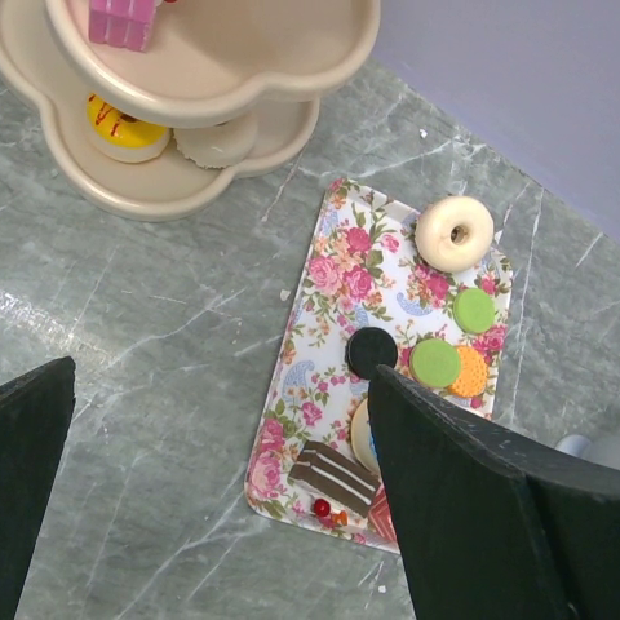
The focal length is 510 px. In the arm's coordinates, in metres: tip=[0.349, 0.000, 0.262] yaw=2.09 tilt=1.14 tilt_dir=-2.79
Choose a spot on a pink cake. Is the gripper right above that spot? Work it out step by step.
Pink cake: pixel (128, 20)
Going straight down, the gripper lands at: (120, 405)
Offset right in the picture ≈ -0.028 m
Offset up in the picture ≈ 0.192 m
Picture right, in the arm's axes = (cos(yaw), sin(yaw)) = (cos(2.09), sin(2.09)) = (-0.496, 0.868)
Picture up, in the arm's axes = (-sin(yaw), cos(yaw)) = (-0.868, -0.496)
Move = offset right × picture right + offset up × picture up = -0.028 × (-0.496, 0.868) + 0.192 × (-0.868, -0.496) = (-0.153, -0.120) m
Goal = tip + move = (0.349, 0.000) + (-0.153, -0.120) = (0.196, -0.120) m
Length of the move = √((-0.153)² + (-0.120)²) = 0.194 m
Lined up (within 0.02 m)? 0.194 ≥ 0.02, so no
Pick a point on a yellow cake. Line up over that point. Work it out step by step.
Yellow cake: pixel (127, 129)
Going straight down, the gripper lands at: (120, 405)
Offset right in the picture ≈ -0.013 m
Offset up in the picture ≈ 0.202 m
Picture right, in the arm's axes = (cos(yaw), sin(yaw)) = (cos(2.09), sin(2.09)) = (-0.496, 0.868)
Picture up, in the arm's axes = (-sin(yaw), cos(yaw)) = (-0.868, -0.496)
Move = offset right × picture right + offset up × picture up = -0.013 × (-0.496, 0.868) + 0.202 × (-0.868, -0.496) = (-0.169, -0.111) m
Goal = tip + move = (0.349, 0.000) + (-0.169, -0.111) = (0.180, -0.111) m
Length of the move = √((-0.169)² + (-0.111)²) = 0.202 m
Lined up before moving (within 0.02 m)? 0.202 ≥ 0.02, so no
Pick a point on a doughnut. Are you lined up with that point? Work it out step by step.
Doughnut: pixel (455, 233)
Going straight down, the gripper lands at: (120, 405)
Offset right in the picture ≈ 0.291 m
Offset up in the picture ≈ 0.165 m
Picture right, in the arm's axes = (cos(yaw), sin(yaw)) = (cos(2.09), sin(2.09)) = (-0.496, 0.868)
Picture up, in the arm's axes = (-sin(yaw), cos(yaw)) = (-0.868, -0.496)
Move = offset right × picture right + offset up × picture up = 0.291 × (-0.496, 0.868) + 0.165 × (-0.868, -0.496) = (-0.288, 0.171) m
Goal = tip + move = (0.349, 0.000) + (-0.288, 0.171) = (0.061, 0.171) m
Length of the move = √((-0.288)² + 0.171²) = 0.335 m
Lined up (within 0.02 m)? 0.335 ≥ 0.02, so no
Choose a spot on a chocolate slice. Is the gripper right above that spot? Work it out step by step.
Chocolate slice: pixel (335, 477)
Going straight down, the gripper lands at: (120, 405)
Offset right in the picture ≈ 0.162 m
Offset up in the picture ≈ -0.051 m
Picture right, in the arm's axes = (cos(yaw), sin(yaw)) = (cos(2.09), sin(2.09)) = (-0.496, 0.868)
Picture up, in the arm's axes = (-sin(yaw), cos(yaw)) = (-0.868, -0.496)
Move = offset right × picture right + offset up × picture up = 0.162 × (-0.496, 0.868) + (-0.051) × (-0.868, -0.496) = (-0.036, 0.166) m
Goal = tip + move = (0.349, 0.000) + (-0.036, 0.166) = (0.313, 0.166) m
Length of the move = √((-0.036)² + 0.166²) = 0.170 m
Lined up (within 0.02 m)? 0.170 ≥ 0.02, so no
